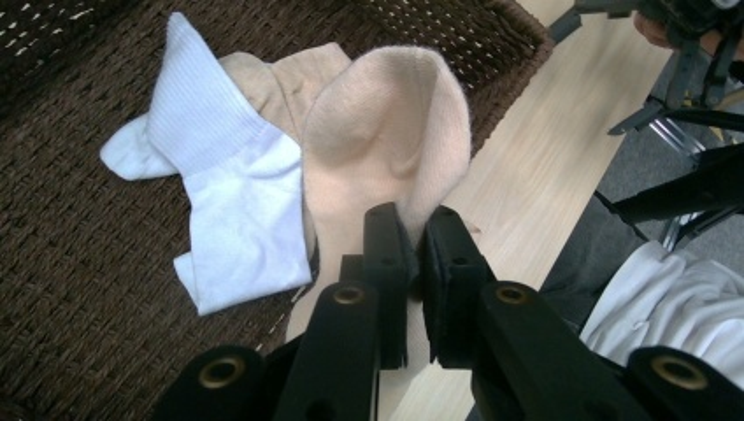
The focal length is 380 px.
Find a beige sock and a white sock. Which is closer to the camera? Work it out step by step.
Beige sock: pixel (386, 135), depth ≈ 11.6 cm
White sock: pixel (234, 155), depth ≈ 27.4 cm
Depths: 11.6 < 27.4
Closer: beige sock
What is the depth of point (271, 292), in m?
0.272
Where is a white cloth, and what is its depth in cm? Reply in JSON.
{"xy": [671, 304], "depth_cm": 41.3}
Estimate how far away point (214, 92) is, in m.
0.257
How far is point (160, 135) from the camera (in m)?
0.254
